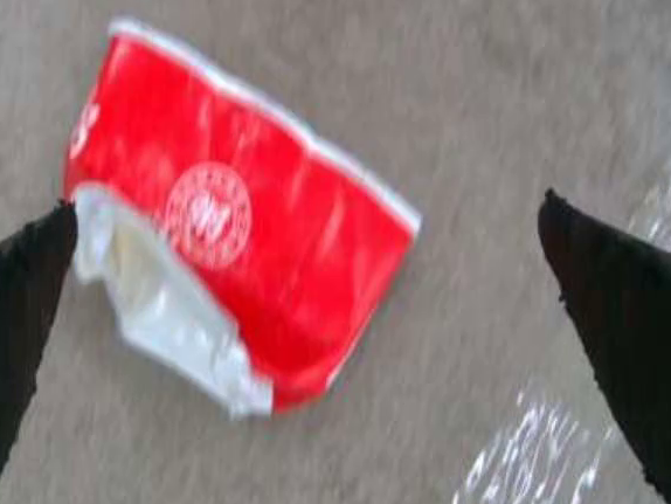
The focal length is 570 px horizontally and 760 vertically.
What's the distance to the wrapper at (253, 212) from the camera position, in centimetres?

Estimated at 25 centimetres.

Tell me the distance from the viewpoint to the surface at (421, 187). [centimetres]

Roughly 27 centimetres.

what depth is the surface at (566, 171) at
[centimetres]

About 28 centimetres from the camera.

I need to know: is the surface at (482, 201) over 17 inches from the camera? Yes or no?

no

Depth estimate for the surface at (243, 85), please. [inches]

The surface at (243, 85) sits about 10 inches away.

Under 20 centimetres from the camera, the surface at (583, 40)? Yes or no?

no

